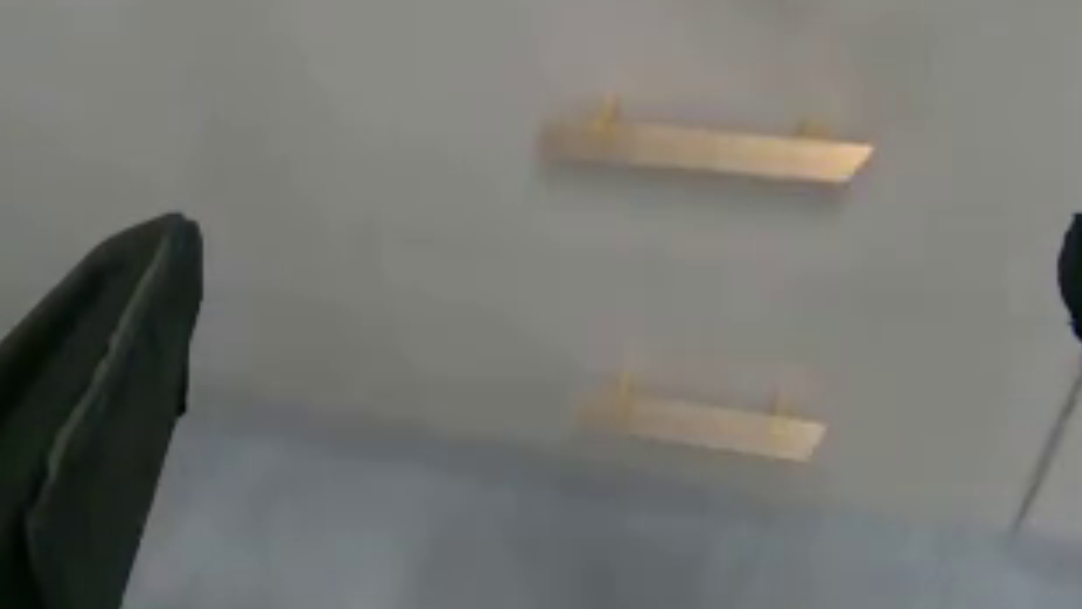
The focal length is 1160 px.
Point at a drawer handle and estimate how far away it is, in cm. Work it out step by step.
Location: (604, 138)
Opposite edges: (548, 127), (861, 161)
Apparent size = √((861 − 548)² + (161 − 127)²) = 315 px
Real size ≈ 14.5 cm
Distance from the camera = focal length × real size ÷ apparent size = 1160 × 14.5 ÷ 315 = 53.4 cm
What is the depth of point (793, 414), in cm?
66.5
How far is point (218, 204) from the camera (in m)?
0.667
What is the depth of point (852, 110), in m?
0.494
